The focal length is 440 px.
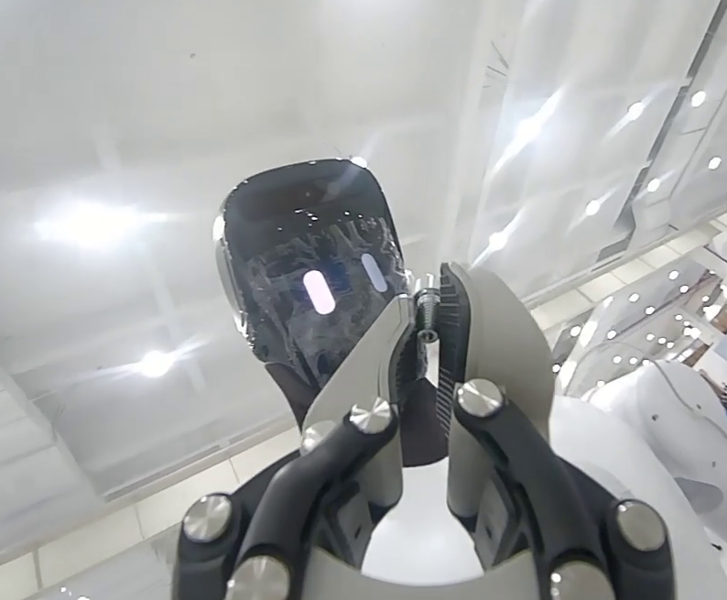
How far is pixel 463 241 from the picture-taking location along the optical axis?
4.446 m

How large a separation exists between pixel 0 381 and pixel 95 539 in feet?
5.459

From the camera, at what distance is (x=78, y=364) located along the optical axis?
3554mm

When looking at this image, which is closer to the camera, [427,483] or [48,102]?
[427,483]

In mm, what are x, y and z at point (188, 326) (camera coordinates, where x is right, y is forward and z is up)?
(-1406, 3725, -220)

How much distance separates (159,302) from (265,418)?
5.736 ft

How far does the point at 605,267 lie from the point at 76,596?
6.982 m

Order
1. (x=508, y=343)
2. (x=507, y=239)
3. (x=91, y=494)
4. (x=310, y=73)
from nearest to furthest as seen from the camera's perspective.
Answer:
1. (x=508, y=343)
2. (x=310, y=73)
3. (x=91, y=494)
4. (x=507, y=239)

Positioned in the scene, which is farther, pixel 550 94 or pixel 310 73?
pixel 550 94

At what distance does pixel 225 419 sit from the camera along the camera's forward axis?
175.09 inches

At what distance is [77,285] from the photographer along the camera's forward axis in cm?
321.8

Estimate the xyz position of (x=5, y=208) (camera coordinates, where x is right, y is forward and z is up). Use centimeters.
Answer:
(-220.9, 280.2, 56.4)

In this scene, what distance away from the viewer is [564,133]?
13.721 feet

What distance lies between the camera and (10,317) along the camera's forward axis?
316.4cm

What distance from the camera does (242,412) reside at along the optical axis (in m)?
4.479

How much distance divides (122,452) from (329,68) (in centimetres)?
377.7

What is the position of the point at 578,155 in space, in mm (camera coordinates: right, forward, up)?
(2324, 4439, 1547)

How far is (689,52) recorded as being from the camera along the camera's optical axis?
4125 millimetres

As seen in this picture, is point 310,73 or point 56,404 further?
point 56,404

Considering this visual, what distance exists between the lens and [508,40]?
3.360 metres

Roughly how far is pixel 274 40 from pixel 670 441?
3.169 m

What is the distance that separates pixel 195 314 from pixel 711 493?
371.2cm

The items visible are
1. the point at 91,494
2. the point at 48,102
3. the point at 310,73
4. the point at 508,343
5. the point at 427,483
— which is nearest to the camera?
the point at 508,343
